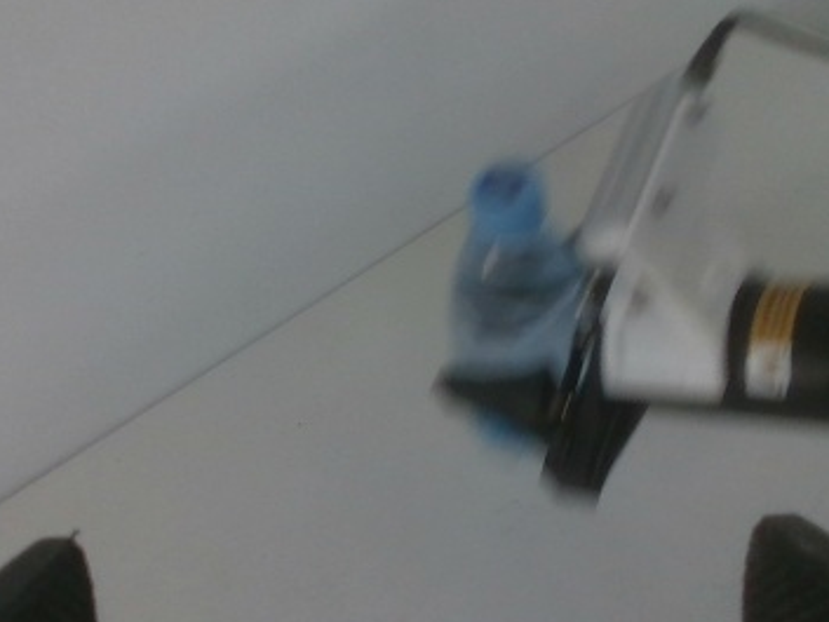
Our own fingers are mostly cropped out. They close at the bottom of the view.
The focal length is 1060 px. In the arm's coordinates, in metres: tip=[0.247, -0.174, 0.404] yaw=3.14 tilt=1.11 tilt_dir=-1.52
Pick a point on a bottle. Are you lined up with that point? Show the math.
Bottle: at (510, 294)
Going straight down, the gripper lands: below the picture
Gap right in the picture ≈ 0.023 m
Gap up in the picture ≈ 0.233 m
Picture right, in the arm's axes = (cos(yaw), sin(yaw)) = (cos(3.14), sin(3.14)) = (-1.000, 0.002)
Picture up, in the arm's axes = (-sin(yaw), cos(yaw)) = (-0.002, -1.000)
Move = gap right × picture right + gap up × picture up = 0.023 × (-1.000, 0.002) + 0.233 × (-0.002, -1.000) = (-0.023, -0.233) m
Target = tip + move = (0.247, -0.174) + (-0.023, -0.233) = (0.224, -0.407) m
Distance to move = √((-0.023)² + (-0.233)²) = 0.234 m
Lined up (within 0.02 m)? 0.234 ≥ 0.02, so no
